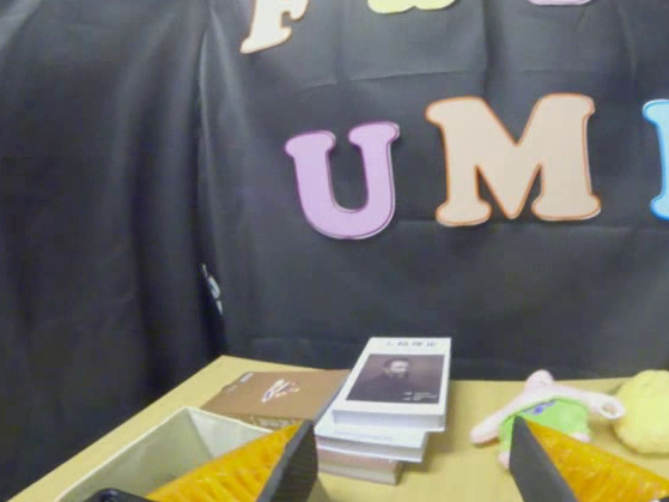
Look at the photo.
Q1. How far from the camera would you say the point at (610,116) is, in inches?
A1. That's 25.2 in.

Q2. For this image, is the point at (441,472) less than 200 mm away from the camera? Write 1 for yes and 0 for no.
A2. 0

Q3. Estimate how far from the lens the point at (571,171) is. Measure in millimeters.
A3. The depth is 709 mm.

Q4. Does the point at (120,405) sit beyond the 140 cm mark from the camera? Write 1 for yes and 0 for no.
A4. 0

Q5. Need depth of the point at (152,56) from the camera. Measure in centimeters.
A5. It's about 93.8 cm away.

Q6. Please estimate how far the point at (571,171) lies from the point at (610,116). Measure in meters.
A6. Straight line: 0.176 m.

